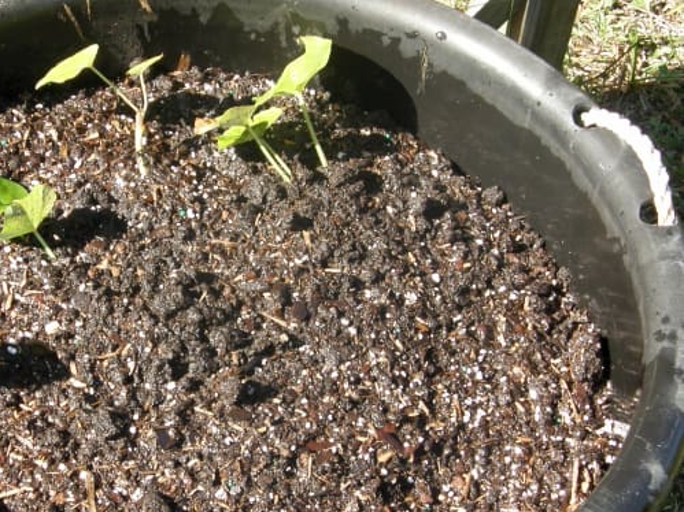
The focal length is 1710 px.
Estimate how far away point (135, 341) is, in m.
0.935
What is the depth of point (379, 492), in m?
0.892
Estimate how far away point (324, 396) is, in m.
0.923
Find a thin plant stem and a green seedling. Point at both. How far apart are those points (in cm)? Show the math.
Thin plant stem: pixel (313, 134), depth ~ 101.6 cm
Green seedling: pixel (269, 115), depth ~ 98.2 cm
Gap across the image ~ 2.8 cm
Depth gap = 101.6 - 98.2 = 3.4 cm
Distance = sqrt(gap across the image**2 + depth gap**2) = sqrt(2.8**2 + 3.4**2) = 4.4 cm
